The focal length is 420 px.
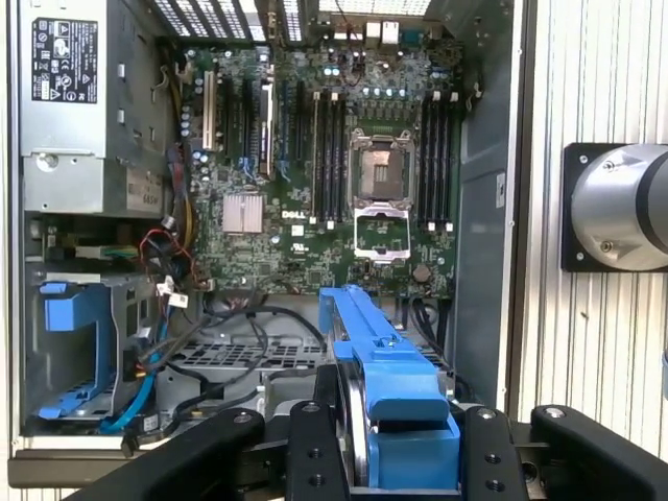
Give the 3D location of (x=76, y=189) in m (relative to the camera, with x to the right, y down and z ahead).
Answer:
(-0.208, -0.054, 0.331)

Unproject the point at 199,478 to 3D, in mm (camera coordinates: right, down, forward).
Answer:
(-31, 51, 94)

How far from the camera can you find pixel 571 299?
0.531 metres

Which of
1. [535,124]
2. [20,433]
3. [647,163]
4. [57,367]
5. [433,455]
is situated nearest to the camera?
[433,455]

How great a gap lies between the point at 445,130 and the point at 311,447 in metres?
0.456

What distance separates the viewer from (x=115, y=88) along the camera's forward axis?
341mm

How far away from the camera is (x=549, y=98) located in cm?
52.0

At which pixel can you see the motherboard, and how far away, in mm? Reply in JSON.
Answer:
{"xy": [314, 188], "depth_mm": 484}

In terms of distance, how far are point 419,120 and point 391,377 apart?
0.430m

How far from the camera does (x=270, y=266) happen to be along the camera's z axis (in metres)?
0.490

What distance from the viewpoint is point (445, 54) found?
48.2 cm

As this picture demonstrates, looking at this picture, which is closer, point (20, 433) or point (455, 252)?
point (20, 433)

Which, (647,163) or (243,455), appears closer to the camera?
(243,455)

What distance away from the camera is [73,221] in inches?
14.93

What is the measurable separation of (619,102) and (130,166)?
0.580 m

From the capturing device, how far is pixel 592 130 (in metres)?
0.523

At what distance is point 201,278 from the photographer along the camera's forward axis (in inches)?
19.15

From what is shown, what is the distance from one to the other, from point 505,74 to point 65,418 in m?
0.475
